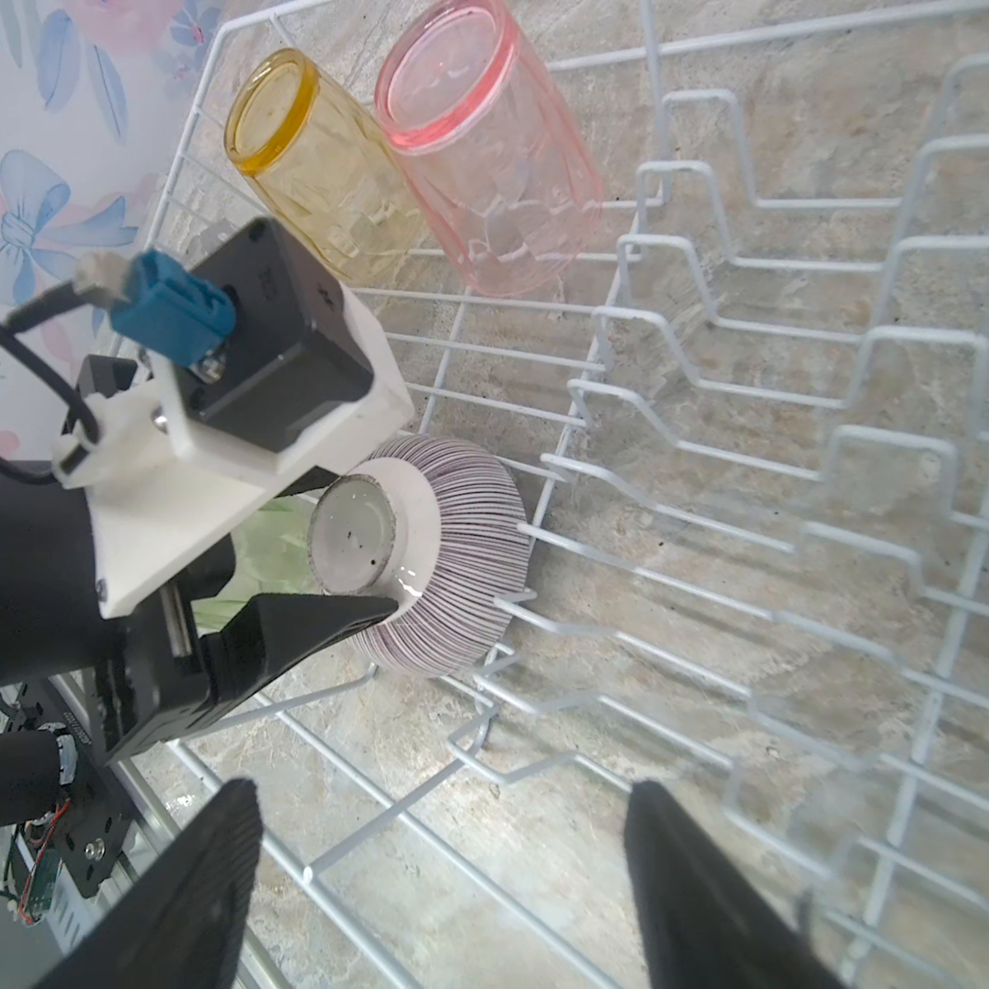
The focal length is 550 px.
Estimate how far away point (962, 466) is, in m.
0.20
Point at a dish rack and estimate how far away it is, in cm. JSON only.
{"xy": [892, 461], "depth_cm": 20.9}
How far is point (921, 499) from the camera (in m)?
0.20
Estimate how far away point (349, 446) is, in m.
0.13
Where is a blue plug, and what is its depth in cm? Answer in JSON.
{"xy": [178, 317], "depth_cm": 9.5}
